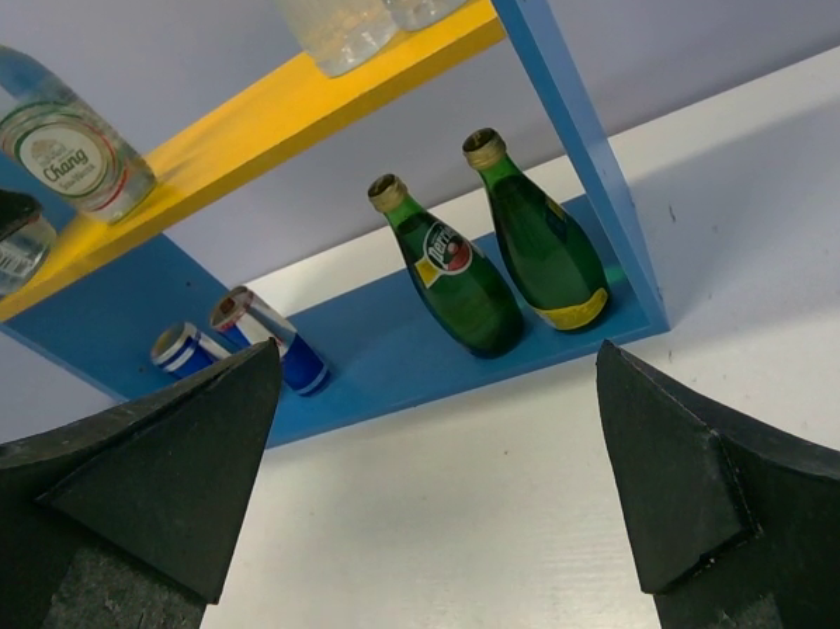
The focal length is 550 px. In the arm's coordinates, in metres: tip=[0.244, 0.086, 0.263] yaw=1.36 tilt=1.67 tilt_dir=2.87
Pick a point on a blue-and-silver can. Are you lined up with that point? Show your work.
Blue-and-silver can: at (242, 316)
Going straight down, the gripper lands at: (692, 615)
Gap right in the image ≈ -0.311 m
Gap up in the image ≈ 0.267 m
Image right, in the arm's axes = (cos(yaw), sin(yaw)) = (cos(1.36), sin(1.36)) = (0.209, 0.978)
Image up, in the arm's axes = (-sin(yaw), cos(yaw)) = (-0.978, 0.209)
Move = gap right × image right + gap up × image up = -0.311 × (0.209, 0.978) + 0.267 × (-0.978, 0.209) = (-0.326, -0.248) m
Target = tip + move = (0.244, 0.086) + (-0.326, -0.248) = (-0.082, -0.162) m
Length of the move = √((-0.326)² + (-0.248)²) = 0.410 m
Lined up (within 0.02 m)? 0.410 ≥ 0.02, so no
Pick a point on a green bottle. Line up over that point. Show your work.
Green bottle: at (464, 291)
Going straight down, the gripper lands at: (692, 615)
Gap right in the image ≈ -0.092 m
Gap up in the image ≈ 0.228 m
Image right, in the arm's axes = (cos(yaw), sin(yaw)) = (cos(1.36), sin(1.36)) = (0.209, 0.978)
Image up, in the arm's axes = (-sin(yaw), cos(yaw)) = (-0.978, 0.209)
Move = gap right × image right + gap up × image up = -0.092 × (0.209, 0.978) + 0.228 × (-0.978, 0.209) = (-0.242, -0.042) m
Target = tip + move = (0.244, 0.086) + (-0.242, -0.042) = (0.002, 0.044) m
Length of the move = √((-0.242)² + (-0.042)²) = 0.246 m
Lined up already (within 0.02 m)? 0.246 ≥ 0.02, so no
